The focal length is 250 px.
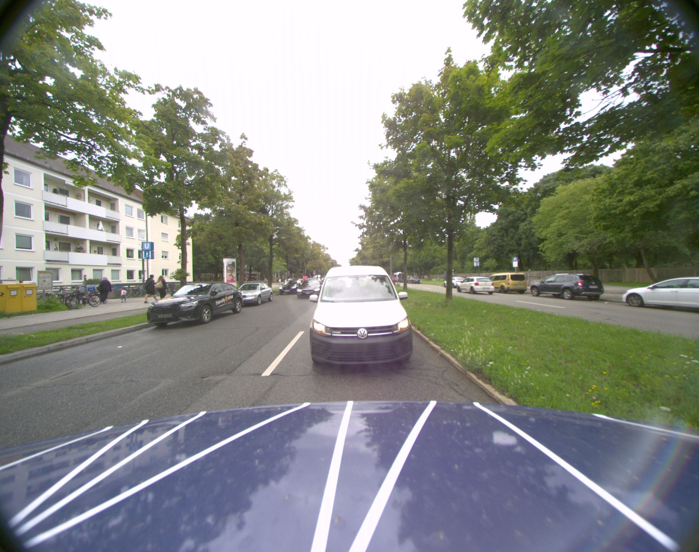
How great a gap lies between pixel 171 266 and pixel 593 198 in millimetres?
53475

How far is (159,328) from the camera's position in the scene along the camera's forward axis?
886 centimetres

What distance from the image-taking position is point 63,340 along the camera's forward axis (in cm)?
689

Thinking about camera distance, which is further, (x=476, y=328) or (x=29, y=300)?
(x=29, y=300)

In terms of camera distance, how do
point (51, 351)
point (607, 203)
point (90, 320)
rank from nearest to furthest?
point (51, 351) → point (90, 320) → point (607, 203)

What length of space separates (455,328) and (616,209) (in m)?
18.9

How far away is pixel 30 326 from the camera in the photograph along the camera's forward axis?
28.6ft

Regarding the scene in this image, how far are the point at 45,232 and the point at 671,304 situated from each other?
150 ft

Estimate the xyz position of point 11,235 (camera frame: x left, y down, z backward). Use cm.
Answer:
(2956, -373, -2140)

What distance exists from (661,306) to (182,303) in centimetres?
1970

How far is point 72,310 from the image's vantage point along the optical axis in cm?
1208

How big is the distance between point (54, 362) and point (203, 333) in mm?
3138

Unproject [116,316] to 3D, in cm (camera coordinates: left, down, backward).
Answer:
(1075, 171, -1128)

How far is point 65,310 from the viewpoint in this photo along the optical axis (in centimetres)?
1200

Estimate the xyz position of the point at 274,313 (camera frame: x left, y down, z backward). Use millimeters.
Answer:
(3751, 1692, -12109)

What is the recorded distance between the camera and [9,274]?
69.5 ft

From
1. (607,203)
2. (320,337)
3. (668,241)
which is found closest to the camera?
(320,337)

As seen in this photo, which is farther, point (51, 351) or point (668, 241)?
point (668, 241)

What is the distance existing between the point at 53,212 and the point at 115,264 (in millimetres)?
7619

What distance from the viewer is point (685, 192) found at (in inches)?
501

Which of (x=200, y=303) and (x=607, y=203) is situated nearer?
(x=200, y=303)

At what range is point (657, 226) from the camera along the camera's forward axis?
18.2 meters

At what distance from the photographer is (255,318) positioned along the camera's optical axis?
10.7 metres
